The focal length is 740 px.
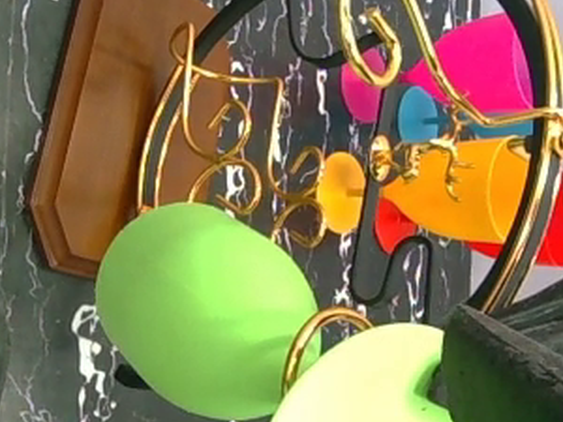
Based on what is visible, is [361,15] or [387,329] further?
[361,15]

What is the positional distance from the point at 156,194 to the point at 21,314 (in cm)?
11.8

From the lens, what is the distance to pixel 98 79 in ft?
1.546

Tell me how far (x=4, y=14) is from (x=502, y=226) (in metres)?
0.374

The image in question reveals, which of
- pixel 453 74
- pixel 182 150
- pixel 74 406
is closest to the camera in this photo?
pixel 74 406

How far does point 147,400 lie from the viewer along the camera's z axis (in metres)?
0.520

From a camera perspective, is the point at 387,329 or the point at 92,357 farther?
the point at 92,357

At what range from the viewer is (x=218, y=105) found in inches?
22.14

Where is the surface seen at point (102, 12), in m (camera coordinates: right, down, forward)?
(-0.116, -0.129, 0.472)

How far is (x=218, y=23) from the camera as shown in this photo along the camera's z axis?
47.8cm

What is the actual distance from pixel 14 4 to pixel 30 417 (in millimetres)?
256

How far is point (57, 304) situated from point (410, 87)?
0.447 meters

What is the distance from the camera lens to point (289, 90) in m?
0.630

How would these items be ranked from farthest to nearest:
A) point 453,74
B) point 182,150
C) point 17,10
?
point 453,74, point 182,150, point 17,10

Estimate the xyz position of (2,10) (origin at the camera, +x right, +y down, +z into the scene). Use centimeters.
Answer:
(-16.8, -12.1, 43.4)

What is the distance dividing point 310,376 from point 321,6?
53.0cm

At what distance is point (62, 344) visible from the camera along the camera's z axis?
0.467 meters

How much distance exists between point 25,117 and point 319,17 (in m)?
0.310

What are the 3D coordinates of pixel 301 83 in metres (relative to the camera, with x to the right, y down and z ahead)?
(0.016, -0.110, 0.641)

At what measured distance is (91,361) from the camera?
0.483 m

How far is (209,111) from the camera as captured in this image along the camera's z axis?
0.554m

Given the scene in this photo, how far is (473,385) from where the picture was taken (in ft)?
0.427

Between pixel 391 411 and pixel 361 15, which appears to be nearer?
pixel 391 411
